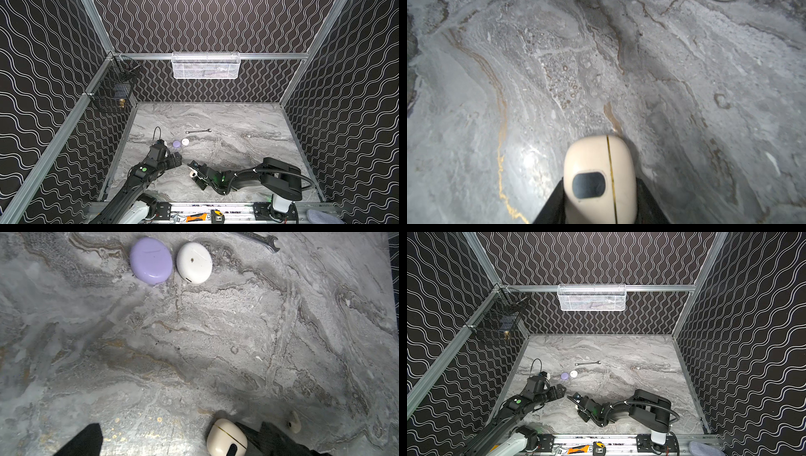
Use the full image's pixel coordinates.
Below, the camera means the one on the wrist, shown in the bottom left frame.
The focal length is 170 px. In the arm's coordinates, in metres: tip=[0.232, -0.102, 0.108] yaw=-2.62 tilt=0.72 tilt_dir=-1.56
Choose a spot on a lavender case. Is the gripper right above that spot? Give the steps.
Lavender case: at (150, 260)
Going straight down, the gripper lands at: (144, 401)
Gap right in the image ≈ -0.001 m
Gap up in the image ≈ 0.146 m
Image right, in the arm's axes = (cos(yaw), sin(yaw)) = (cos(-2.62), sin(-2.62)) = (-0.867, -0.498)
Image up, in the arm's axes = (-sin(yaw), cos(yaw)) = (0.498, -0.867)
Move = gap right × image right + gap up × image up = -0.001 × (-0.867, -0.498) + 0.146 × (0.498, -0.867) = (0.074, -0.126) m
Goal = tip + move = (0.232, -0.102) + (0.074, -0.126) = (0.306, -0.228) m
Distance to move = √(0.074² + (-0.126)²) = 0.146 m
Lined up (within 0.02 m)? 0.146 ≥ 0.02, so no
